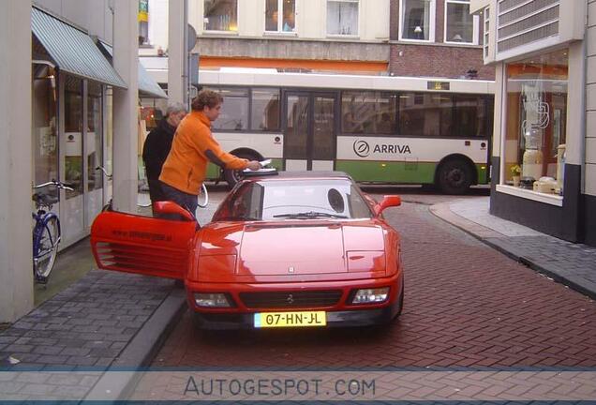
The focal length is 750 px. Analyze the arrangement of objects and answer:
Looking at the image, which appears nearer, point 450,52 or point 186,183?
point 186,183

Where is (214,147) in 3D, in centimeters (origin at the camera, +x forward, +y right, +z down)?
(742, -83, -54)

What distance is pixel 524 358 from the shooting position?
18.5 ft

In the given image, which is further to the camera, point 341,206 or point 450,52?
point 450,52

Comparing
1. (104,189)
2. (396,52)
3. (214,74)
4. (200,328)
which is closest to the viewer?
(200,328)

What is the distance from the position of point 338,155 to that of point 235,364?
14.1 metres

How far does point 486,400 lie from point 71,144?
7019mm

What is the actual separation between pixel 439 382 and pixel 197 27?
26294 mm

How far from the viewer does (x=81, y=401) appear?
14.7 feet

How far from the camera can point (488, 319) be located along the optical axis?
6836 millimetres

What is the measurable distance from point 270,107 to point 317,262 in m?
13.8

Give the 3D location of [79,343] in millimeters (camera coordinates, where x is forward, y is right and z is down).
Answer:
(5664, -1645, 1060)

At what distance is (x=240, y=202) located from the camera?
7156mm

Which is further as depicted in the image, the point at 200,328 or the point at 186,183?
the point at 186,183

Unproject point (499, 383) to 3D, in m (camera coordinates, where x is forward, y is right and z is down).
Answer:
(5.05, 1.35, 1.22)

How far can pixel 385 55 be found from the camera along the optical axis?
30094 mm

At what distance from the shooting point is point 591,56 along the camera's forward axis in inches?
421

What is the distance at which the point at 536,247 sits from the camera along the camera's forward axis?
35.0ft

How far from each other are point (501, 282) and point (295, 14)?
909 inches

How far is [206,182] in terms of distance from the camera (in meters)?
21.0

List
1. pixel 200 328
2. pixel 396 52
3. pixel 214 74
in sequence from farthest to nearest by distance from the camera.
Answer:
pixel 396 52, pixel 214 74, pixel 200 328

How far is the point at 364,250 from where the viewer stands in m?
5.98

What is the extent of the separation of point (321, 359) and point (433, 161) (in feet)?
48.1
